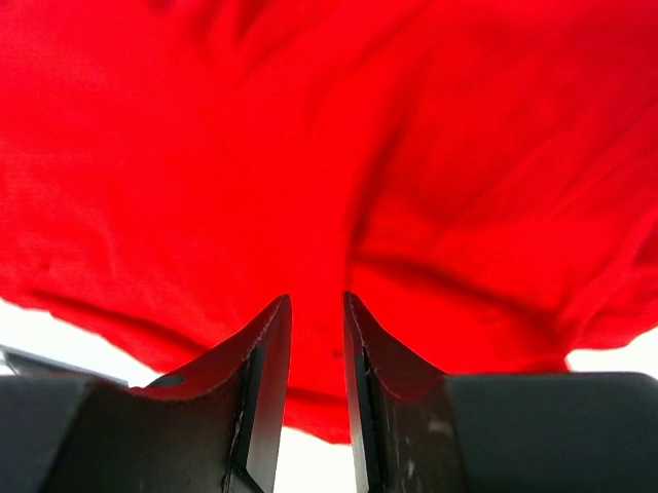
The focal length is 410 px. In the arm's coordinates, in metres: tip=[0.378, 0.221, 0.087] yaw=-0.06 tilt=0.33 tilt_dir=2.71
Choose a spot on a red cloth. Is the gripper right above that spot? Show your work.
Red cloth: pixel (442, 159)
Where the gripper would land: (349, 226)
Error right in the image: about 0.034 m
Error up in the image: about 0.039 m
Image right, in the arm's axes = (cos(yaw), sin(yaw)) = (cos(-0.06), sin(-0.06)) = (0.998, -0.060)
Image up, in the arm's axes = (-sin(yaw), cos(yaw)) = (0.060, 0.998)
Move = error right * image right + error up * image up = 0.034 * (0.998, -0.060) + 0.039 * (0.060, 0.998) = (0.036, 0.037) m
Goal = tip + move = (0.378, 0.221) + (0.036, 0.037) = (0.414, 0.258) m
Distance to move = sqrt(0.036^2 + 0.037^2) = 0.052 m
Lined up (within 0.02 m)? 0.052 >= 0.02, so no
